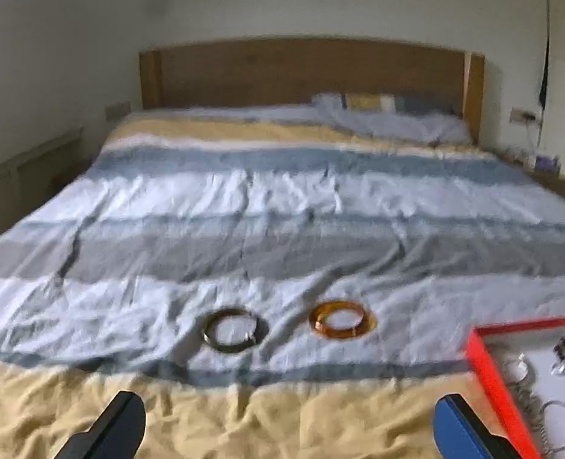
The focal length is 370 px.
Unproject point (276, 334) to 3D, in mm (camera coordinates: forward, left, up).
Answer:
(429, 7, -124)

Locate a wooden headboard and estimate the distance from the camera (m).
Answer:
[311,68], 1.793 m

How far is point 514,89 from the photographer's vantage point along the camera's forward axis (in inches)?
70.30

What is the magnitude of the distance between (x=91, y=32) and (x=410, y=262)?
2.132m

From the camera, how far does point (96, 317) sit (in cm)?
45.9

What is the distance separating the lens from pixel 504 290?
503 millimetres

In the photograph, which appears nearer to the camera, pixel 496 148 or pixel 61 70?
pixel 61 70

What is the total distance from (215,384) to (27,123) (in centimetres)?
178.4

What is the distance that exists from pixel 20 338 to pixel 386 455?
1.564ft

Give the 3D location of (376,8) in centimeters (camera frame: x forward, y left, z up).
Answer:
(168.2, -47.8, 119.8)

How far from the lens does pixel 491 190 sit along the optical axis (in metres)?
0.986

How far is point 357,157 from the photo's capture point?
1.262 m

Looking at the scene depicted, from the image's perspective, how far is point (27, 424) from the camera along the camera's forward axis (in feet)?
0.931

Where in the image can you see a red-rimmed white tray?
[492,364]

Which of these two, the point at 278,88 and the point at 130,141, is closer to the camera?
the point at 130,141

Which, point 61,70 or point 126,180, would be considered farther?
point 61,70

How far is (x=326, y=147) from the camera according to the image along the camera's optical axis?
136.2cm

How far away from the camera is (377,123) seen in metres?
1.629

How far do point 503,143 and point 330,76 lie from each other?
1110 mm
